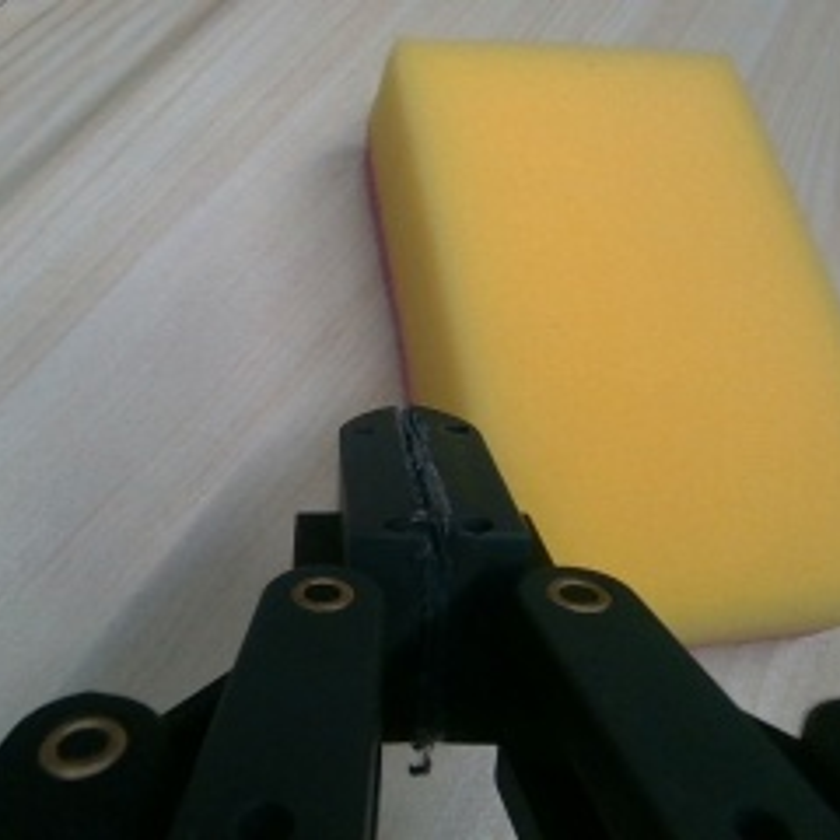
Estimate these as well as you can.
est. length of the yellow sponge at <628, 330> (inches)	4.3
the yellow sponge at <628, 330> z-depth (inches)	4.7
